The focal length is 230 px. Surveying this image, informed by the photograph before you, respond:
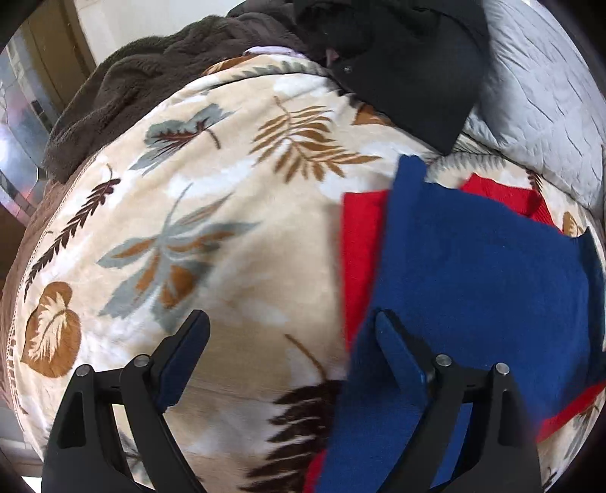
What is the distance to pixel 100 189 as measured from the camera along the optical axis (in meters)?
0.24

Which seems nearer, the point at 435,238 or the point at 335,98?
the point at 435,238

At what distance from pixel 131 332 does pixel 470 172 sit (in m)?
0.38

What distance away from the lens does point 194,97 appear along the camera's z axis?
0.932 ft

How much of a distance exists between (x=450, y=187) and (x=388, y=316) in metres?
0.19

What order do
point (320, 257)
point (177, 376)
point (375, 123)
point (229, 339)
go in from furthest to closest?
point (375, 123) → point (320, 257) → point (229, 339) → point (177, 376)

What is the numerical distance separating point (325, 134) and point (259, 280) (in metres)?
0.18

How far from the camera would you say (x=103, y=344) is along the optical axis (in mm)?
136

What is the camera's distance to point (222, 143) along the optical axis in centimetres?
24.2

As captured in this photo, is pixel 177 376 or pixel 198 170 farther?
pixel 198 170

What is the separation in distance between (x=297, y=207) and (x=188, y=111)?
0.785 ft

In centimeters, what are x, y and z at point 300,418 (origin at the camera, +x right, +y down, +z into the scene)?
(0.5, 10.4, 11.5)

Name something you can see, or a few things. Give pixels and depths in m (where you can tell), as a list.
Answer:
- dark brown fleece (125, 95): 0.267 m
- blue knit cloth (477, 277): 0.125 m
- red cloth (360, 243): 0.150 m
- black garment (413, 65): 0.190 m
- grey quilted pillow (542, 99)
- blanket (197, 212): 0.197 m

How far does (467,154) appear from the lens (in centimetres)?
22.9

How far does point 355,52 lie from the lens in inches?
8.97

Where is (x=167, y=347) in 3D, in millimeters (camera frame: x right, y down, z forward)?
(-49, 39, 76)

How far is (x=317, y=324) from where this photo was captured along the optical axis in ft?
0.48

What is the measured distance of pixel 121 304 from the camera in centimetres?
15.8
